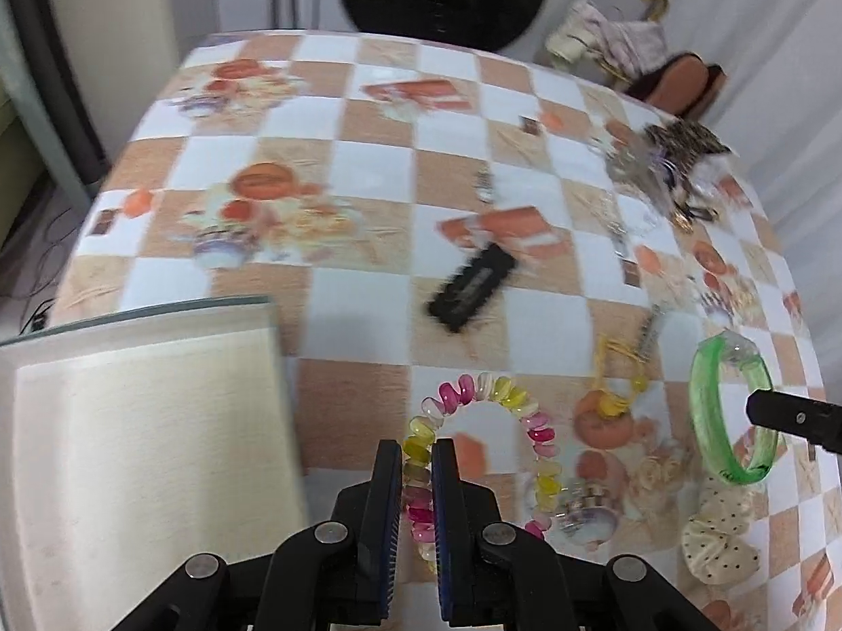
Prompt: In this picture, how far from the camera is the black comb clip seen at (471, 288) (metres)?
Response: The black comb clip seen at (471, 288) sits about 0.279 metres away.

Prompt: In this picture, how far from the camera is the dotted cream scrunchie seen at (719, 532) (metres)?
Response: The dotted cream scrunchie seen at (719, 532) sits about 0.209 metres away.

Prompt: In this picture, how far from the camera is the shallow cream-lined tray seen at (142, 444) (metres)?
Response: The shallow cream-lined tray seen at (142, 444) sits about 0.201 metres away.

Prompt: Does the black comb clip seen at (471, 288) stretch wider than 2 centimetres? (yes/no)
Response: Yes.

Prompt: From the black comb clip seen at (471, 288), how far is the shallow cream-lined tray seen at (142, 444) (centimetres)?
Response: Close to 23.2 centimetres.

